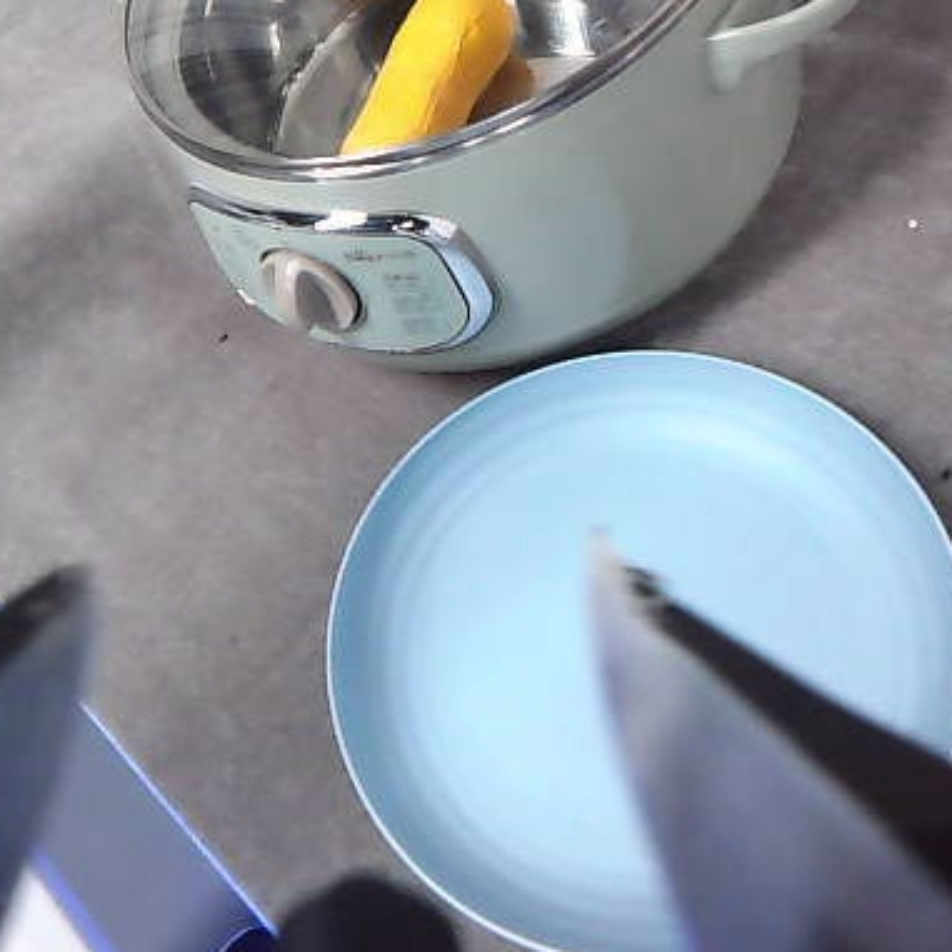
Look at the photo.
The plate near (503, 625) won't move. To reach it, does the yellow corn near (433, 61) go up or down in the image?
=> down
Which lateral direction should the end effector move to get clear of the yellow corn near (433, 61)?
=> left
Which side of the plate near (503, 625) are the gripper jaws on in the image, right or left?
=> left
